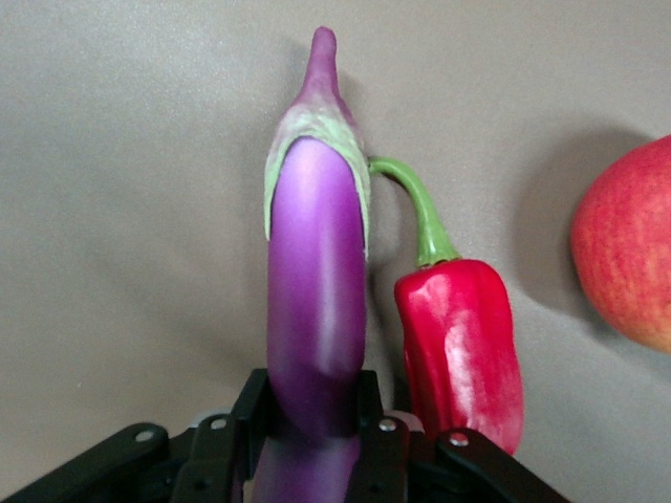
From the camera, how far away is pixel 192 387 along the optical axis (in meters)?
0.174

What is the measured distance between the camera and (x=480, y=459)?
101 mm

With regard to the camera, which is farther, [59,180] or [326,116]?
[59,180]

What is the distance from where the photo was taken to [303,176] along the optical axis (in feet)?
0.394

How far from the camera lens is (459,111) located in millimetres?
162

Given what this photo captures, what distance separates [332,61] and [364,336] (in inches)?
3.65

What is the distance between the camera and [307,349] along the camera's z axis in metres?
0.124

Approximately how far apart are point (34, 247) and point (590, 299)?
0.724 ft

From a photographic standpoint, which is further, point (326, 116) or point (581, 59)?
point (581, 59)

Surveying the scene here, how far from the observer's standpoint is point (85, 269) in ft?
0.554

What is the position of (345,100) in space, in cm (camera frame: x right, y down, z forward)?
(0.3, -6.2, 16.1)

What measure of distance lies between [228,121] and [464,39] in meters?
0.099

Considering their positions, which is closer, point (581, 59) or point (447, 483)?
point (447, 483)

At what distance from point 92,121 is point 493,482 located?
7.29 inches

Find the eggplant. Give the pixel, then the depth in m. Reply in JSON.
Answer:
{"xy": [316, 272], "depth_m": 0.121}

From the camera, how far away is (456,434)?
4.36 inches

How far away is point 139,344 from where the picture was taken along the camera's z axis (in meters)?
0.172

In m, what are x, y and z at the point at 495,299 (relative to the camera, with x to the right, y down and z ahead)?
(0.054, 0.015, 0.141)
